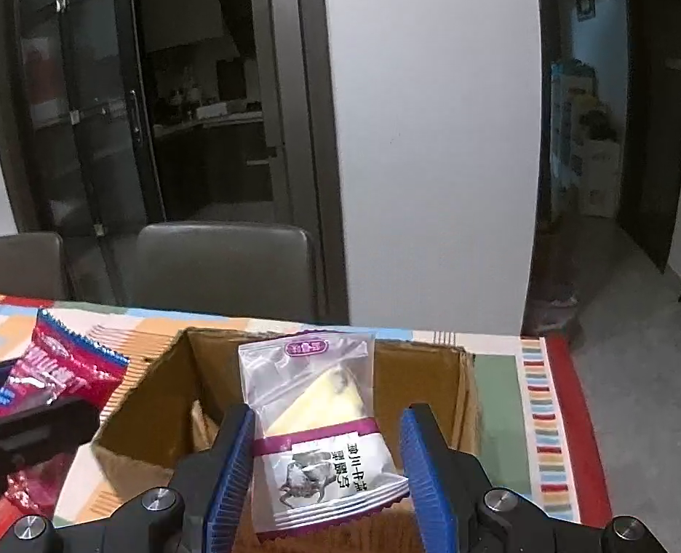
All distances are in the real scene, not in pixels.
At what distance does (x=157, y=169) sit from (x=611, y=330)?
6.607 feet

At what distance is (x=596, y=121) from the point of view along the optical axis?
2.92m

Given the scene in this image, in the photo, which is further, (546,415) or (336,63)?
(336,63)

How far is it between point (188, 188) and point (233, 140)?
0.53 meters

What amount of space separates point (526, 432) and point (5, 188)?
2.18 meters

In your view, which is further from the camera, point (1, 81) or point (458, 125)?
point (1, 81)

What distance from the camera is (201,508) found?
0.07 metres

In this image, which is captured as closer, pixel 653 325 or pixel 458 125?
pixel 458 125

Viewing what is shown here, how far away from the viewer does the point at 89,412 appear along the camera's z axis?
133 millimetres

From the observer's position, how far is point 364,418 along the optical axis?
115mm

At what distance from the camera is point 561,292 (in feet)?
5.16

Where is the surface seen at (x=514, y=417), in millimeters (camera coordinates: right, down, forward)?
(185, 148, 436)

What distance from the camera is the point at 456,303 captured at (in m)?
1.42

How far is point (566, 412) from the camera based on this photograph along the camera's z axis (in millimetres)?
429

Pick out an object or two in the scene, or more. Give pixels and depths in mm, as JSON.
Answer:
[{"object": "magenta packet", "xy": [60, 371], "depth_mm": 137}]

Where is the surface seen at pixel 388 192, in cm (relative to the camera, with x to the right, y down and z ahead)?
(14.1, -24.8, 130.8)

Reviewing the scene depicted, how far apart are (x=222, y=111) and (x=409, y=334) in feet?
10.21

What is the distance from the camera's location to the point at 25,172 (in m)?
1.67
